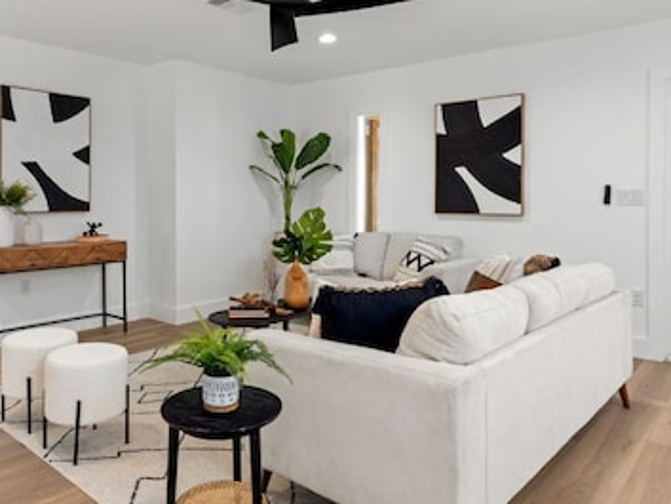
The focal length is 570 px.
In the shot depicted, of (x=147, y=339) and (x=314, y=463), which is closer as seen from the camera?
(x=314, y=463)

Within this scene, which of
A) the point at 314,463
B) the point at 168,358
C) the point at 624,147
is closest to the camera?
the point at 168,358

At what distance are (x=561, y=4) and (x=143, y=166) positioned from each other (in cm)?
379

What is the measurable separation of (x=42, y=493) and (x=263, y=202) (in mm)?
4295

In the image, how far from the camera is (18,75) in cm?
437

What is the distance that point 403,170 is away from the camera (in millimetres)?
5795

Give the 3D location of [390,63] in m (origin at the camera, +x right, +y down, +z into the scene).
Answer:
(0.52, -1.85, 5.61)

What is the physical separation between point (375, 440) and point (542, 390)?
80cm

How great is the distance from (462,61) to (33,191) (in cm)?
400

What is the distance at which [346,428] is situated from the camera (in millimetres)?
2038

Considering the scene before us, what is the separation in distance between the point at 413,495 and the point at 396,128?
441 centimetres

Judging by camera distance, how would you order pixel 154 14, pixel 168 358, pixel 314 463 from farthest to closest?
pixel 154 14 → pixel 314 463 → pixel 168 358

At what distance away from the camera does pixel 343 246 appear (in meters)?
5.78

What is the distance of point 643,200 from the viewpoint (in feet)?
15.2

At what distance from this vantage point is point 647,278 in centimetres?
469

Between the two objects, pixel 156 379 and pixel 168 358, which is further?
pixel 156 379

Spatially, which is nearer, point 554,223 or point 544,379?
point 544,379

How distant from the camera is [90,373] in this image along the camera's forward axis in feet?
8.62

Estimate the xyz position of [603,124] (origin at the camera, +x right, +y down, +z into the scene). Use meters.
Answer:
(2.08, -1.02, 4.77)

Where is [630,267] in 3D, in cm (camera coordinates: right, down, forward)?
(222, 10, 475)

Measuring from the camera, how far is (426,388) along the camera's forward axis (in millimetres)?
1838

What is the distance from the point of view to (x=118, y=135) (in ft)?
17.2

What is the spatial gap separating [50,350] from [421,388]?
6.76ft
